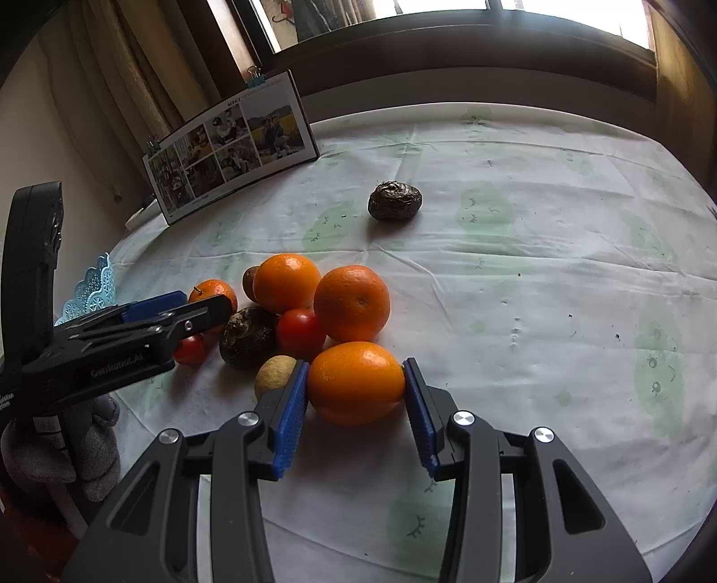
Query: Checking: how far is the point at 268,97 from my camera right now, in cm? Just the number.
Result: 29.2
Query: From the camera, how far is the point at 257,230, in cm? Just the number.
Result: 25.8
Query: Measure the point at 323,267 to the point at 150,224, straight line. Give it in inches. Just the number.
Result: 20.6
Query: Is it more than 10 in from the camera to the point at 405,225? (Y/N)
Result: N
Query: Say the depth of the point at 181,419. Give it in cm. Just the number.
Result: 14.5
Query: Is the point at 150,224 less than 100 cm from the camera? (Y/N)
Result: Y
